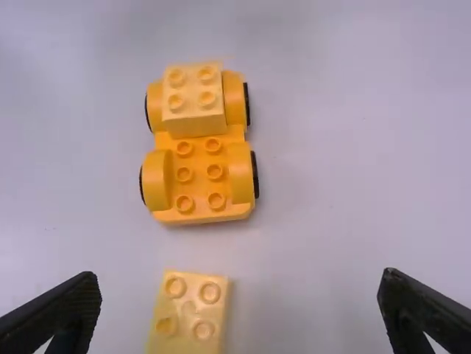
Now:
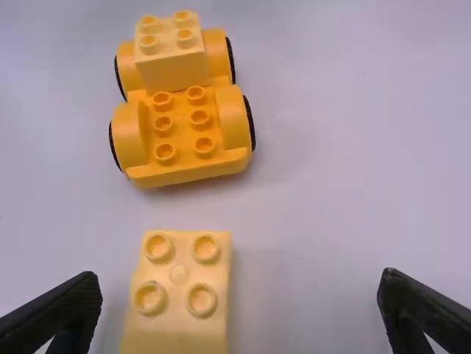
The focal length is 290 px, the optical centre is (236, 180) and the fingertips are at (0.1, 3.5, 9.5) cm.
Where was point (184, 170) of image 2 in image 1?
[198, 218]
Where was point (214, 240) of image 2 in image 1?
[216, 286]
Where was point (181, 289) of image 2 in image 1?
[189, 321]
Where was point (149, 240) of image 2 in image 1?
[167, 281]
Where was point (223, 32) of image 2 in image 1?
[241, 78]
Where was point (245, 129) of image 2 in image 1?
[250, 188]
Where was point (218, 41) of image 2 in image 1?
[237, 90]
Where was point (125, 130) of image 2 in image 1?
[152, 179]
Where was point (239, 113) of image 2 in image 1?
[246, 173]
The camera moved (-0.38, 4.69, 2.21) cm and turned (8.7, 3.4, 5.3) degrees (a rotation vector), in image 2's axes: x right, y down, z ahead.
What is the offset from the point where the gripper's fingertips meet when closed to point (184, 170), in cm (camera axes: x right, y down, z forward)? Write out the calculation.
In image 1: (198, 218)
Lens distortion: small
Corrected for the turn = (198, 218) rotated by (-8.7, -3.4, -5.3) degrees = (185, 269)
Disparity in y = 269 - 170 = 99 px
Pixels from centre = 269 - 180 = 89 px
Depth = (focal length * move down - pixels from centre * move ahead) / disparity = (290 * 4.69 - 89 * 2.21) / 99 = (1360.1 - 196.69) / 99 = 1163.41 / 99 = 11.8 cm
Right of the camera = (x - centre x) * depth / focal length = (184 - 236) * 11.8 / 290 = -2.1 cm
Down from the camera = (y - centre y) * depth / focal length = (170 - 180) * 11.8 / 290 = -0.4 cm
From the fingertips = (right, down, depth) - fingertips = (-2.1, -0.4, 11.8) - (0.1, 3.5, 9.5) = (-2.2, -3.9, 2.3) cm
Would closing now pinch that exact spot? no
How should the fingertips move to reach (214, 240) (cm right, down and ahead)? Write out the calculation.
In image 1: (216, 286)
Lens distortion: small
Corrected for the turn = (216, 286) rotated by (-8.7, -3.4, -5.3) degrees = (209, 342)
Disparity in y = 342 - 240 = 102 px
Pixels from centre = 342 - 180 = 162 px
Depth = (focal length * move down - pixels from centre * move ahead) / disparity = (290 * 4.69 - 162 * 2.21) / 102 = (1360.1 - 358.02) / 102 = 1002.08 / 102 = 9.8 cm
Right of the camera = (x - centre x) * depth / focal length = (214 - 236) * 9.8 / 290 = -0.7 cm
Down from the camera = (y - centre y) * depth / focal length = (240 - 180) * 9.8 / 290 = 2.0 cm
From the fingertips = (right, down, depth) - fingertips = (-0.7, 2.0, 9.8) - (0.1, 3.5, 9.5) = (-0.8, -1.5, 0.3) cm
Would closing now pinch that exact spot? maybe
